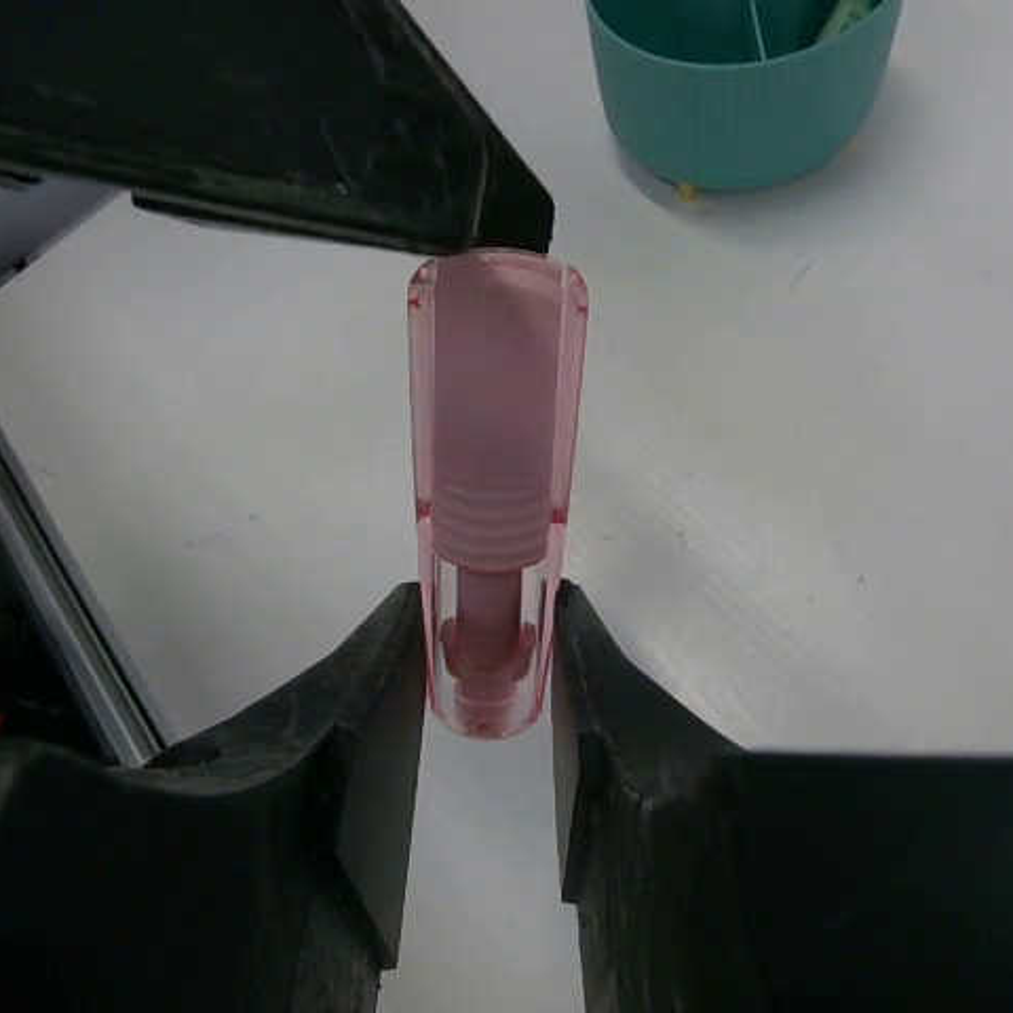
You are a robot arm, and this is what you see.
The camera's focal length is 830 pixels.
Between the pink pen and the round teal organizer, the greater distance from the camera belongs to the round teal organizer.
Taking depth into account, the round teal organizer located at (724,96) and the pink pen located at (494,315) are 31 cm apart.
